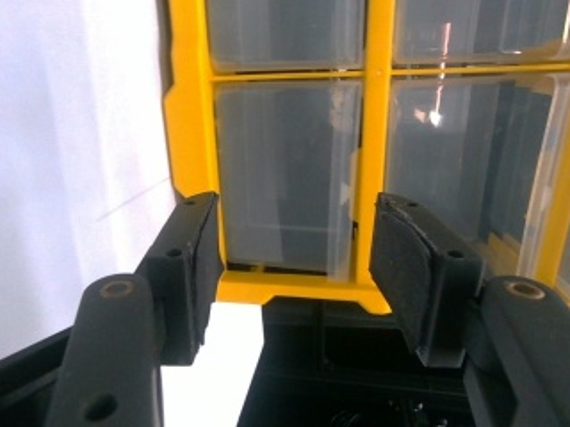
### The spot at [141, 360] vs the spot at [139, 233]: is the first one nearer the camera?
Yes.

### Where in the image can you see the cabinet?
[369, 178]

